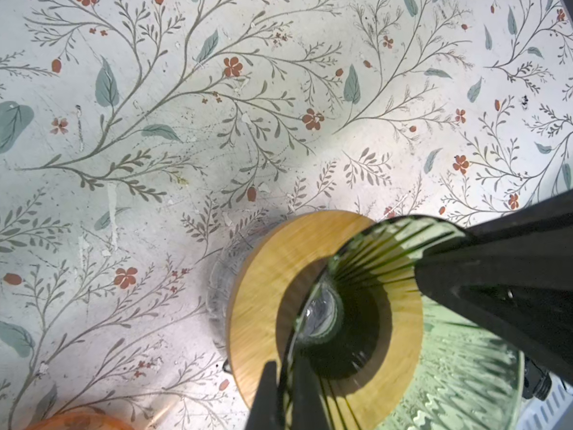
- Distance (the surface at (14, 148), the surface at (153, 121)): 8.4 centimetres
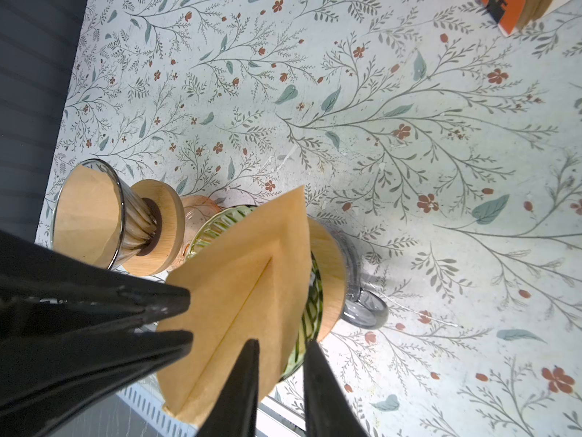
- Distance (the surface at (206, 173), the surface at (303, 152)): 15.3 centimetres
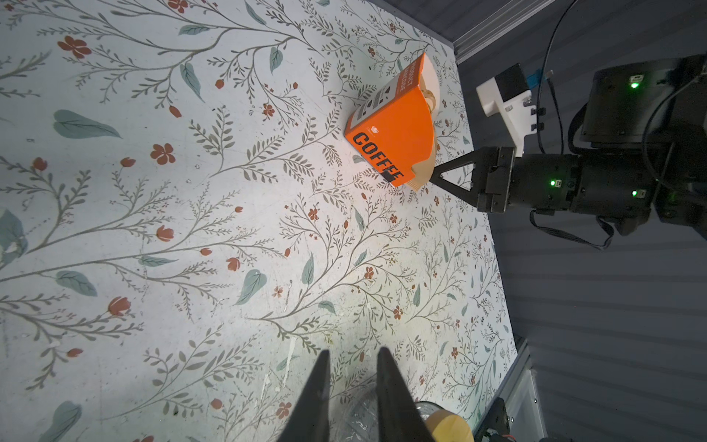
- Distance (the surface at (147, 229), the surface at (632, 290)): 77.9 centimetres
